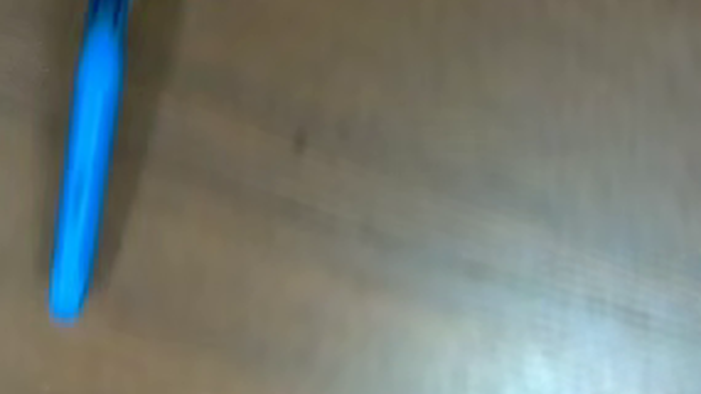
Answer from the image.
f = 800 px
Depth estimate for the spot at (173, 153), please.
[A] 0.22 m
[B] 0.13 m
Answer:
A
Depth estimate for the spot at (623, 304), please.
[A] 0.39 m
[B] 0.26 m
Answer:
B
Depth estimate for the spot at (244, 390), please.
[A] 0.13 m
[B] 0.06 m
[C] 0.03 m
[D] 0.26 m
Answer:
D
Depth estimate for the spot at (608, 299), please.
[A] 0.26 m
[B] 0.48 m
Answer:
A
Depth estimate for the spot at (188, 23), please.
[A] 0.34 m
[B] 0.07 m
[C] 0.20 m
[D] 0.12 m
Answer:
C
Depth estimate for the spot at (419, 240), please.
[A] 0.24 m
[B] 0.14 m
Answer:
A
